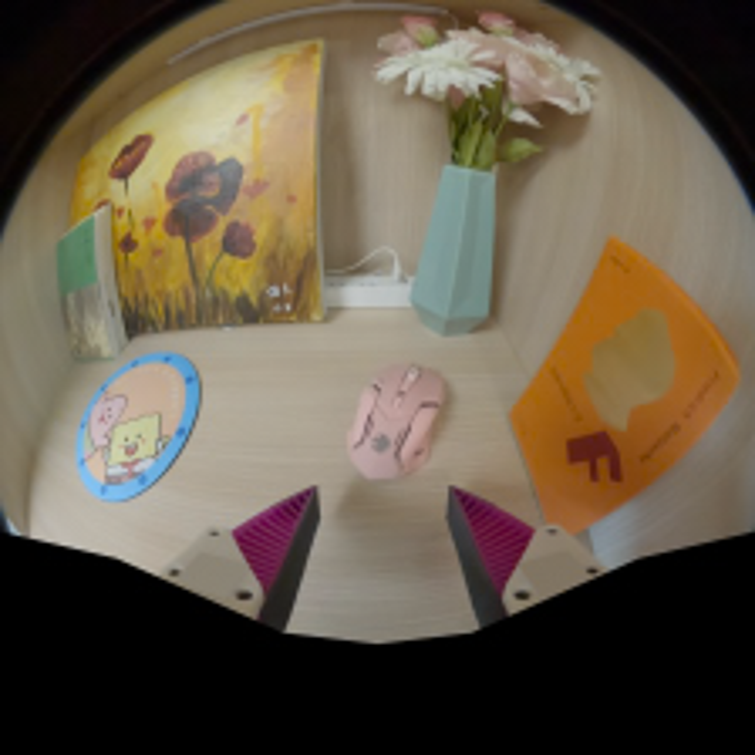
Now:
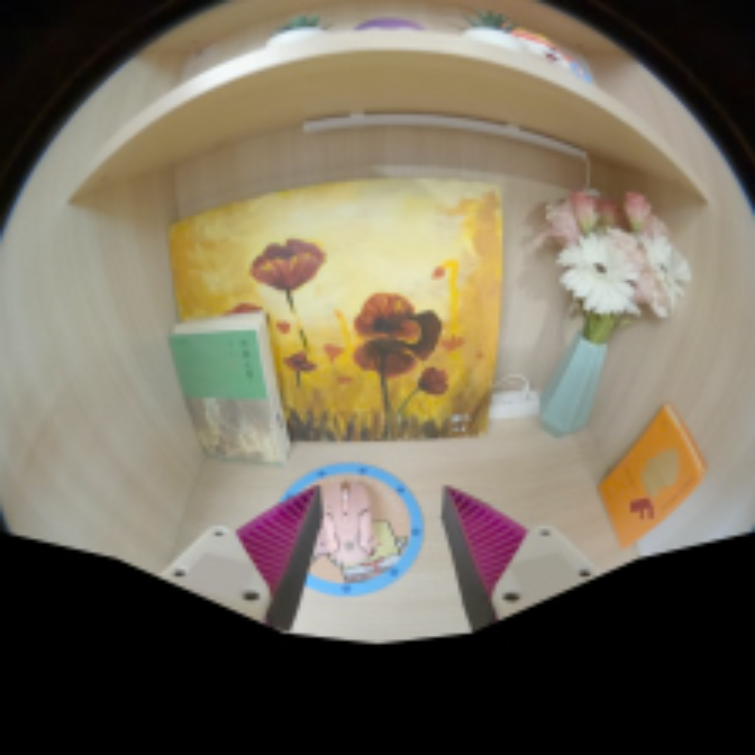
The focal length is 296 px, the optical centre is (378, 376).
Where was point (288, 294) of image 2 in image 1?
[125, 181]
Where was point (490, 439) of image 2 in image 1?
[333, 328]
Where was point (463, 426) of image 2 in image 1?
[286, 303]
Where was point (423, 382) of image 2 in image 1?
[227, 242]
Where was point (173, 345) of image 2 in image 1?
[57, 253]
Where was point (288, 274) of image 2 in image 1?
[128, 164]
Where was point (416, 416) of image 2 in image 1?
[226, 289]
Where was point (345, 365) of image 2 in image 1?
[157, 236]
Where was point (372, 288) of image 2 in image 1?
[182, 152]
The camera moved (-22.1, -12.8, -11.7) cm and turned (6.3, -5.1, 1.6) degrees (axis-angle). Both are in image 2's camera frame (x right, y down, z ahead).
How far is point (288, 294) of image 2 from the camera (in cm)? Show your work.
In image 1: (125, 181)
Lens distortion: too large to triangulate
Estimated depth ≈ 38.5 cm
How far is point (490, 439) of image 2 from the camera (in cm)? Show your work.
In image 1: (333, 328)
Lens distortion: too large to triangulate
Estimated depth ≈ 48.5 cm
